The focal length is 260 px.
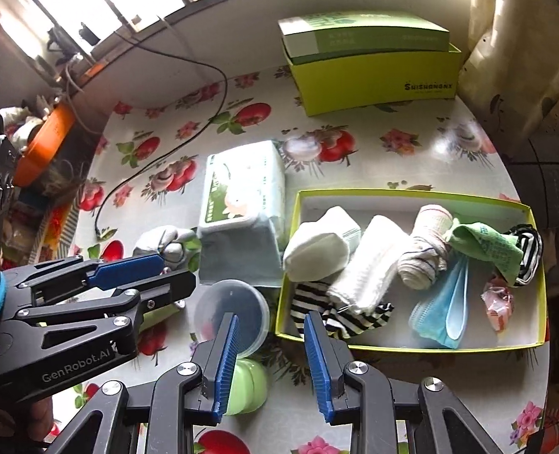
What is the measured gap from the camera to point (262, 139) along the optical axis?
0.384 meters

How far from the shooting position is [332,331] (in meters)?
0.200

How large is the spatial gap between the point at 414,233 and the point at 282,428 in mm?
229

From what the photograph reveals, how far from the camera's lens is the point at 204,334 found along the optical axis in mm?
204

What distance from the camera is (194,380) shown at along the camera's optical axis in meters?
0.069

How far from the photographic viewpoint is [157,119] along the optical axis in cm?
53.2

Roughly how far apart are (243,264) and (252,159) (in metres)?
0.116

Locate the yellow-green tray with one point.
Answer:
(541, 303)

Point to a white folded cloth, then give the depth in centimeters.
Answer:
[373,258], 21.6 centimeters

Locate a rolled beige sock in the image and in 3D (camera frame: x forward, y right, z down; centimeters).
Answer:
[425, 252], at (18.8, 12.3, 1.8)

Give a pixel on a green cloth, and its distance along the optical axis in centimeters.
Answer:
[485, 246], 17.1 centimeters

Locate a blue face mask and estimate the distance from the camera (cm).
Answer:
[442,312], 18.2 cm

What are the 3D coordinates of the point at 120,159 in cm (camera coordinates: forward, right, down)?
(48.7, -35.8, -16.5)

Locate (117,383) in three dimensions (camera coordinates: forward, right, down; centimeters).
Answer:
(5.9, -5.3, 5.0)

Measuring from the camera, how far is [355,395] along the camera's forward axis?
66 millimetres

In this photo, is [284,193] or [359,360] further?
[284,193]

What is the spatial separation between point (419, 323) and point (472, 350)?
0.060 m

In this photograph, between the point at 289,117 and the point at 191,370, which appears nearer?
the point at 191,370

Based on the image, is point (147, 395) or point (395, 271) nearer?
point (147, 395)

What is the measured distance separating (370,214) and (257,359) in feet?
0.652

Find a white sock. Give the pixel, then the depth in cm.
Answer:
(318, 248), 21.1 cm

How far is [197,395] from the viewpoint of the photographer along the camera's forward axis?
0.066 m

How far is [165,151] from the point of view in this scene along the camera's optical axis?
1.497 feet
